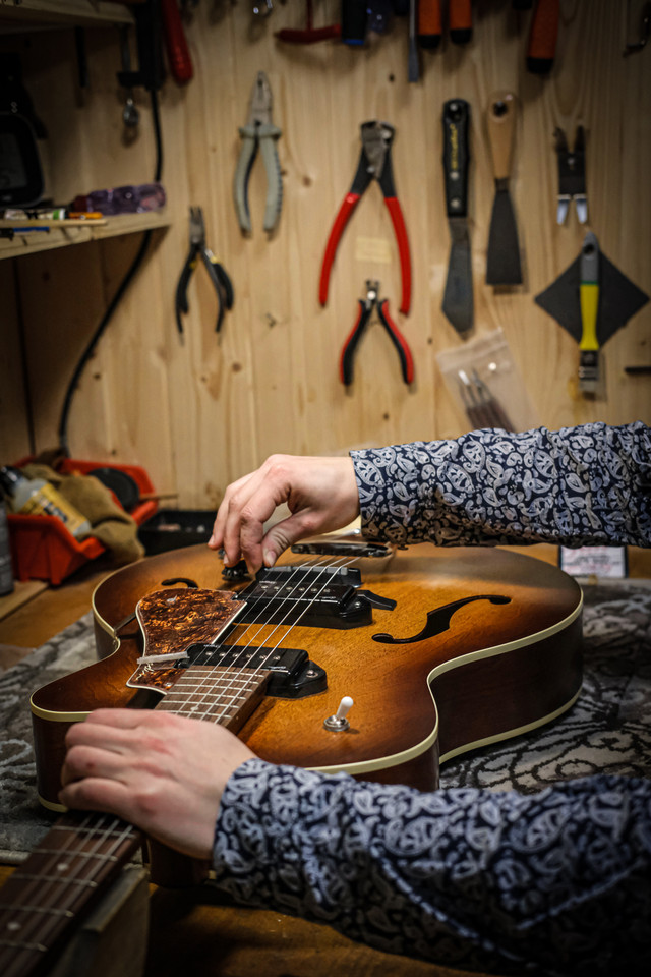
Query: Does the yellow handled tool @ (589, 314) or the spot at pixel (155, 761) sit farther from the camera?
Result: The yellow handled tool @ (589, 314).
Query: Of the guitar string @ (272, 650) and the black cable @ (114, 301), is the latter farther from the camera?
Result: Yes.
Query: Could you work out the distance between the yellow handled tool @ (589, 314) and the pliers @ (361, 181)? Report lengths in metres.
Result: 0.3m.
